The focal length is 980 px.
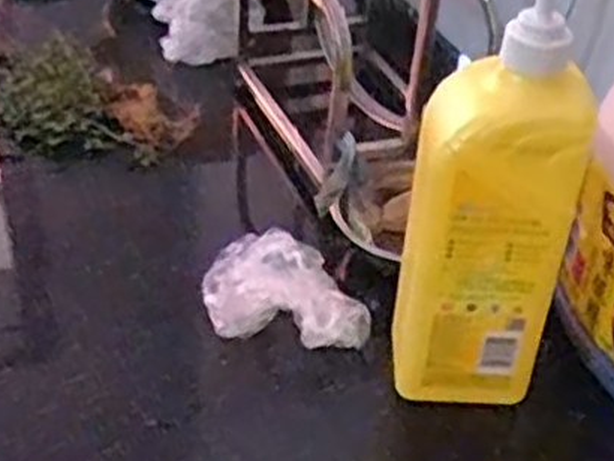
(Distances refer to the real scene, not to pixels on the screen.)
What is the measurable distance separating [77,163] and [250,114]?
20.5cm

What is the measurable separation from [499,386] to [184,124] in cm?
38.7

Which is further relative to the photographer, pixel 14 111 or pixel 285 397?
pixel 14 111

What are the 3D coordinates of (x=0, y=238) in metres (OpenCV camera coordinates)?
(-0.326, 0.009, 1.075)

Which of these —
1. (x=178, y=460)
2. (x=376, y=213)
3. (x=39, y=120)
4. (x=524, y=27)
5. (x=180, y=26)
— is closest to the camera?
(x=524, y=27)

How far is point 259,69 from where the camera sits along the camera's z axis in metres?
0.957

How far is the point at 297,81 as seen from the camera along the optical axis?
0.984 metres

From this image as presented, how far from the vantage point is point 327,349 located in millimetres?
634

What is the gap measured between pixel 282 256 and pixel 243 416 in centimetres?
12.8

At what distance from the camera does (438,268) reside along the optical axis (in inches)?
21.76

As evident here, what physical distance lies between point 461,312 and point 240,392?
0.155 metres

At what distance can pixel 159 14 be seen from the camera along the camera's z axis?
95.9 centimetres

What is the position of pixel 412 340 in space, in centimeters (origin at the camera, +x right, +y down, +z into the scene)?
(6.4, 6.7, 59.3)

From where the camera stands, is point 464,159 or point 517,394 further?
point 517,394

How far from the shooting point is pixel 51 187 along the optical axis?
32.44 inches

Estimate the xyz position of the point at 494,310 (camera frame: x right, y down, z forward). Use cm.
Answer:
(10.8, 4.6, 55.9)

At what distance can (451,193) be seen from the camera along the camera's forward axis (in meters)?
0.516

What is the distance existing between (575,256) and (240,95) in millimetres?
429

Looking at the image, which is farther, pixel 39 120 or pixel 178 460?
pixel 39 120

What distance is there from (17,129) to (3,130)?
1.3 cm

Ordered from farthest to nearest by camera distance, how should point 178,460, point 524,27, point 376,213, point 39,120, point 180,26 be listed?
point 180,26 → point 39,120 → point 376,213 → point 178,460 → point 524,27

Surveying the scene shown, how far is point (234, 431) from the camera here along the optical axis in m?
0.594

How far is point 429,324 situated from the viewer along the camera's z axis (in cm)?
57.4
